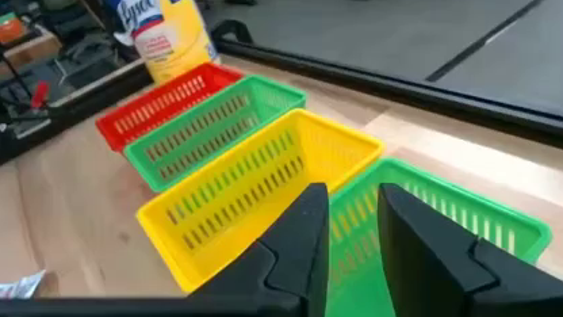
Operator: Quick one: depth of pixel x=481, y=313?
(A) 5.5 centimetres (B) 2.6 centimetres (C) 3.8 centimetres (D) 8.0 centimetres
Robot: A
Operator: Estimate the distance from the camera to pixel x=234, y=229.
(A) 24.9 centimetres (B) 36.0 centimetres
Robot: B
Operator: Which of these is closer to the viewer: pixel x=54, y=156 or pixel x=539, y=33?
(A) pixel x=539, y=33 (B) pixel x=54, y=156
Robot: B
Operator: Checking: how far is pixel x=56, y=155 from my camera right now?
(A) 33.8 centimetres (B) 63.8 centimetres (C) 120.2 centimetres (D) 226.5 centimetres
Robot: B
Operator: Is pixel x=531, y=37 less than 430 centimetres from the camera?
(A) Yes (B) No
Robot: A
Operator: So how far away from us is pixel x=29, y=206 in this picture?
(A) 35.4 centimetres (B) 53.4 centimetres
Robot: B
